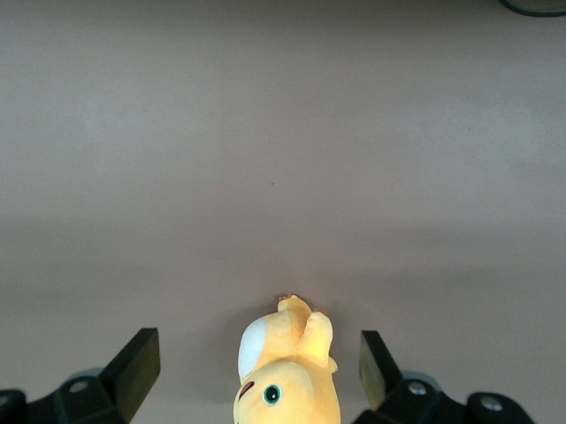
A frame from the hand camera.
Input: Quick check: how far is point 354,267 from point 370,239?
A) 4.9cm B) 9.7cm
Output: A) 4.9cm
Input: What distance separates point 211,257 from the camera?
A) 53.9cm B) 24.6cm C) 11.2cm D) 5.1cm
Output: A) 53.9cm
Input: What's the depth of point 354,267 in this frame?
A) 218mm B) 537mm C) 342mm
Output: B) 537mm
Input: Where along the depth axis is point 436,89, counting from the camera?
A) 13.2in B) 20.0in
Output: B) 20.0in
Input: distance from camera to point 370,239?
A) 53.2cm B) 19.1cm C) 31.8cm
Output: A) 53.2cm
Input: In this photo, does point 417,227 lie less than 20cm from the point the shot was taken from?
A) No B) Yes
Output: A) No
